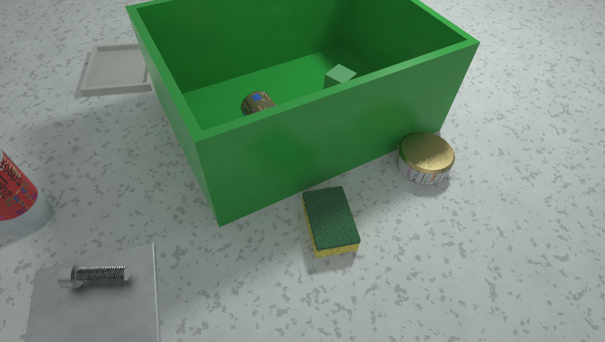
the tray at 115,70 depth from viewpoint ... 0.702 m
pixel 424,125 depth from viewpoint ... 0.590 m
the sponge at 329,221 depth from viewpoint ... 0.482 m
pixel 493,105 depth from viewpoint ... 0.676 m
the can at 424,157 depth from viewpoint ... 0.546 m
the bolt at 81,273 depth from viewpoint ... 0.302 m
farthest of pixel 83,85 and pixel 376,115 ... pixel 83,85
